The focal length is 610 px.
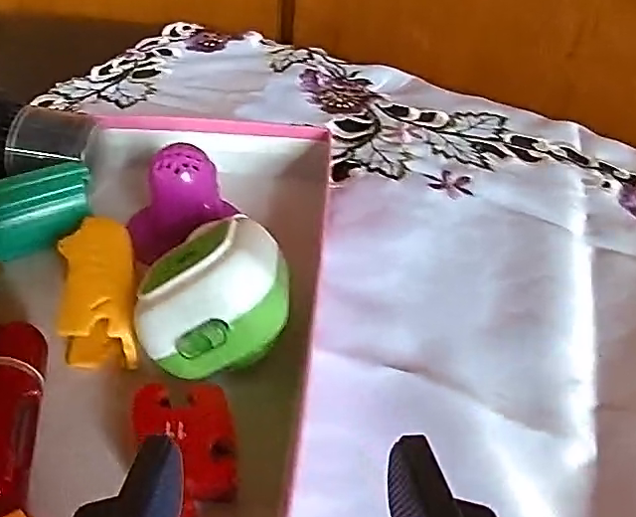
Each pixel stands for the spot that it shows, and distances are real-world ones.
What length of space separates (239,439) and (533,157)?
0.907 ft

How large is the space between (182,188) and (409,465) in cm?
18.1

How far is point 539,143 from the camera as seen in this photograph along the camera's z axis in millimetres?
397

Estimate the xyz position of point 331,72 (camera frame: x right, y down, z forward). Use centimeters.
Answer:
(1.1, -14.0, 44.4)

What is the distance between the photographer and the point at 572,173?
1.219ft

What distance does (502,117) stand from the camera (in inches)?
16.57

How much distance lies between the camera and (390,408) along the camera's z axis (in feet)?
0.716

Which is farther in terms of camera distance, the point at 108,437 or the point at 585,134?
the point at 585,134

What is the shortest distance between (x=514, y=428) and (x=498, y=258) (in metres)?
0.101

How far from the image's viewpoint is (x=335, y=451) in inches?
7.98

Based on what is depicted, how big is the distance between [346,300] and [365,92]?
0.712ft

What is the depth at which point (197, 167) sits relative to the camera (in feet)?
0.839

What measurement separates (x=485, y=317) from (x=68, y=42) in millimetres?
435

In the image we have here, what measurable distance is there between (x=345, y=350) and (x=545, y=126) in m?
0.271

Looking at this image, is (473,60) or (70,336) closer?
(70,336)

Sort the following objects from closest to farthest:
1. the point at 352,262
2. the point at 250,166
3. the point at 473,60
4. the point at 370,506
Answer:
the point at 370,506
the point at 352,262
the point at 250,166
the point at 473,60

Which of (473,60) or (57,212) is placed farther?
(473,60)

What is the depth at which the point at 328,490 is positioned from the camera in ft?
0.624

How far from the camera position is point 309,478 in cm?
19.3

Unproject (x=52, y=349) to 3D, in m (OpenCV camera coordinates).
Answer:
(-0.104, 0.035, 0.222)

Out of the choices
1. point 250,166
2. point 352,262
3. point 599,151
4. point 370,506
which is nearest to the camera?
point 370,506

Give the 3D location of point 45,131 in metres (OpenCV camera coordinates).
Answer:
(-0.134, -0.064, 0.277)

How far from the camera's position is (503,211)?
326 millimetres
